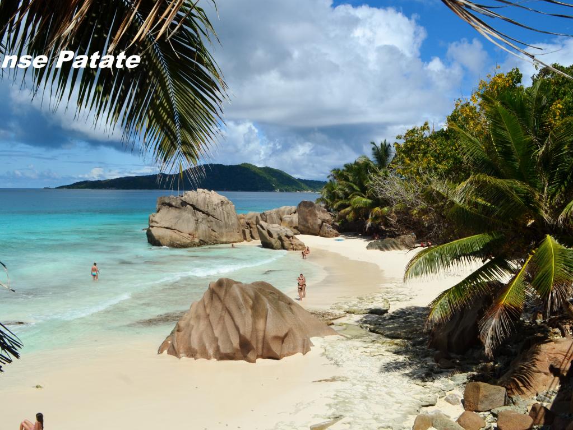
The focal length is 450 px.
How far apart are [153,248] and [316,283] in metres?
19.5

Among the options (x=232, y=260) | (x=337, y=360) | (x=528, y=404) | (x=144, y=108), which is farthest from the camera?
(x=232, y=260)

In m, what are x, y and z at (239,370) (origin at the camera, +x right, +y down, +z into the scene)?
(-1.12, 3.69, 10.69)

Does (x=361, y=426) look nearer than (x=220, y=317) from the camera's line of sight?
Yes

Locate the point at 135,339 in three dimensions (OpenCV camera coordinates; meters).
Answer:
(-4.70, 3.87, 14.02)

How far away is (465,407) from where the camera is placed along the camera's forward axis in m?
8.12

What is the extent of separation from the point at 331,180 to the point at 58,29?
47069 millimetres

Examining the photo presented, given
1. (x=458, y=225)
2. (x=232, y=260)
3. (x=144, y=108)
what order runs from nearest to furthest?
(x=144, y=108) → (x=458, y=225) → (x=232, y=260)

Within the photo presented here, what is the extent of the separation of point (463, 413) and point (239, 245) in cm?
3284

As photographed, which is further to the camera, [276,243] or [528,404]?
[276,243]

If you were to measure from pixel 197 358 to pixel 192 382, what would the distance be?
3.95ft

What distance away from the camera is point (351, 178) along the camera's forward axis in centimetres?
4369

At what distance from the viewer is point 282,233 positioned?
36.8 m

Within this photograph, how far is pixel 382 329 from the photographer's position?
44.8ft

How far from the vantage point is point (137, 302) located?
19.5 metres

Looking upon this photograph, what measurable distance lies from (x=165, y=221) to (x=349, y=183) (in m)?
17.5

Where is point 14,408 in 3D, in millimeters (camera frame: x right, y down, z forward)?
(-5660, 4031, 9400)

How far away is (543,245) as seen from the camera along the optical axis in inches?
282

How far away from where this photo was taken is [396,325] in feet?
46.1

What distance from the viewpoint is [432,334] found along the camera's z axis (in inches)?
453

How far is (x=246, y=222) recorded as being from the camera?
143 ft

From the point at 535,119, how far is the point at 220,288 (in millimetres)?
8273

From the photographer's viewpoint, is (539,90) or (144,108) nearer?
(144,108)
